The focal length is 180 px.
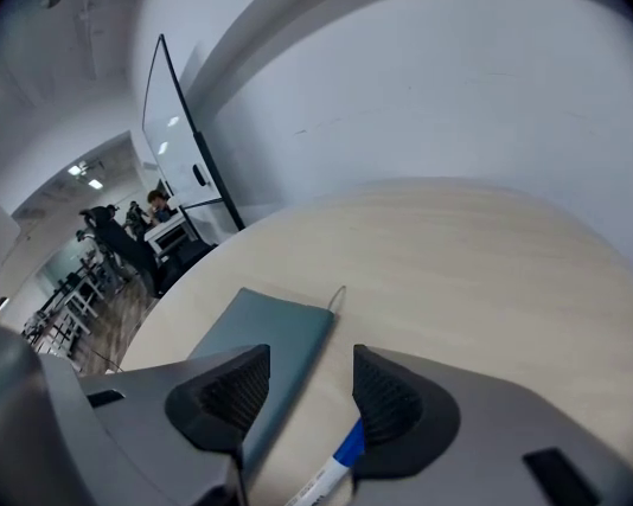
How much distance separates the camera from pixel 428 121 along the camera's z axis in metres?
0.447

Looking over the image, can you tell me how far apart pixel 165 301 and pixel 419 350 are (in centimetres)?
54.2

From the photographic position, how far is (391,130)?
0.538m

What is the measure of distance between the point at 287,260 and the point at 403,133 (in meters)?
0.579

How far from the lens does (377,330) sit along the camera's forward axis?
7.12 inches

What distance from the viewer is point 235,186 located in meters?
1.419

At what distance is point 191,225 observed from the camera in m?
1.996

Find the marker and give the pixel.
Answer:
(331, 465)

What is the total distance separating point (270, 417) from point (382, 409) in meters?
0.118

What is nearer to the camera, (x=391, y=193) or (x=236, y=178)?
(x=391, y=193)

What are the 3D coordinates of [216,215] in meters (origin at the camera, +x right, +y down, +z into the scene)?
(-1.369, -0.528, 2.231)

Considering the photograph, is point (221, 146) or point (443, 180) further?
point (221, 146)

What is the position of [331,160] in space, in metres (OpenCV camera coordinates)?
(0.069, -0.419, 0.761)

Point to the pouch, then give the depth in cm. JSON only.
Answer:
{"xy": [264, 338], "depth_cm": 19.3}

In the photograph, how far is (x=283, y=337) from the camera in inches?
7.44

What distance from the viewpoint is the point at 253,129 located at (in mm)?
919

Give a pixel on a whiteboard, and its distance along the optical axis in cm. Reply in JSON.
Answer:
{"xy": [184, 143], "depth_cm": 80.9}

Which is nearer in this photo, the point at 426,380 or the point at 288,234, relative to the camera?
the point at 426,380

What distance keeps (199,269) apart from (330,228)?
384mm

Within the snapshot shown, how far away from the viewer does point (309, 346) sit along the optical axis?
17.2cm
